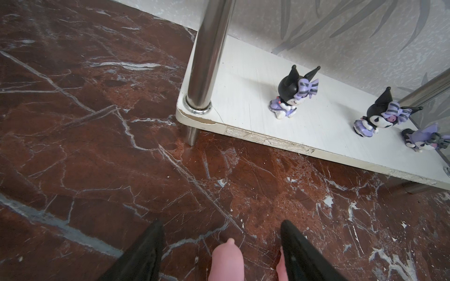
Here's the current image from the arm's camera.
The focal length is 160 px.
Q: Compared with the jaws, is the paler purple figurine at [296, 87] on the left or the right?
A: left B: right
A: B
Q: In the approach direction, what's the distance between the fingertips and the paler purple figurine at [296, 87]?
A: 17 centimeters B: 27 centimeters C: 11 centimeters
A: C
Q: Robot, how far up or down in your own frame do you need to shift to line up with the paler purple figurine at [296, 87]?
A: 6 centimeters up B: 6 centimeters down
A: A
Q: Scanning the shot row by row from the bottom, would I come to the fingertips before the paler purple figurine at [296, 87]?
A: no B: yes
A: B
